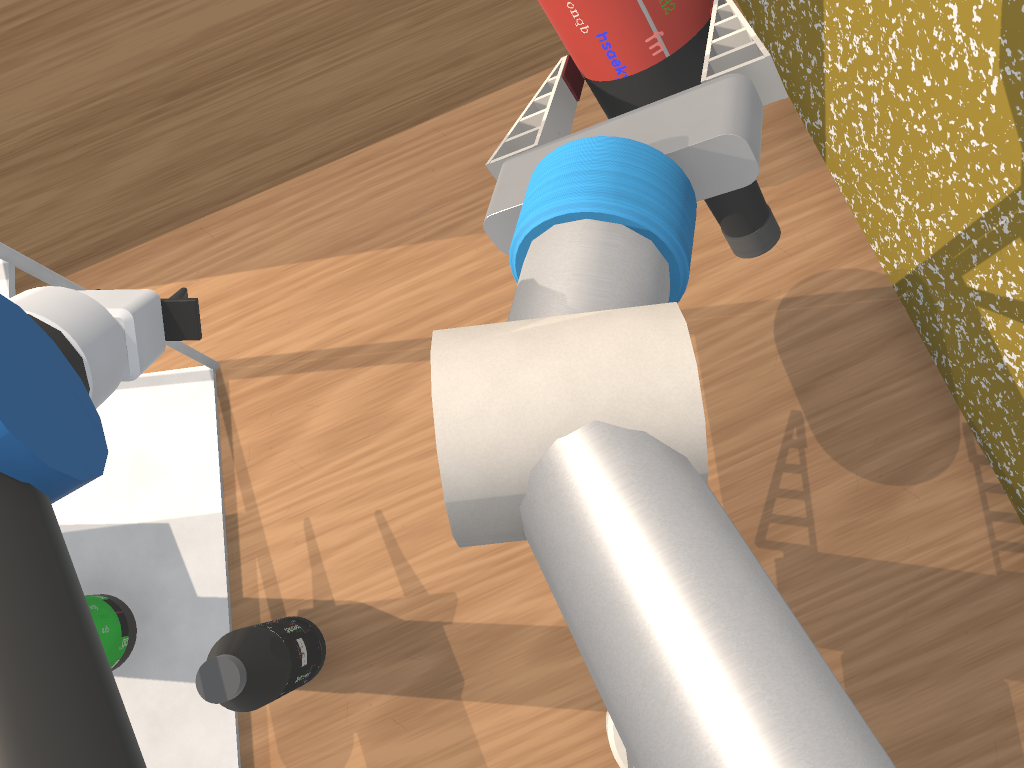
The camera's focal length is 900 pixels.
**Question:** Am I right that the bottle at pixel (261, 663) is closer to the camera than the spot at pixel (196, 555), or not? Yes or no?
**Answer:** yes

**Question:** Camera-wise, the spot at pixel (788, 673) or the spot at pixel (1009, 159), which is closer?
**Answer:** the spot at pixel (788, 673)

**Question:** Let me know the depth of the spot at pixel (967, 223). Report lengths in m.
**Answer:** 0.648m

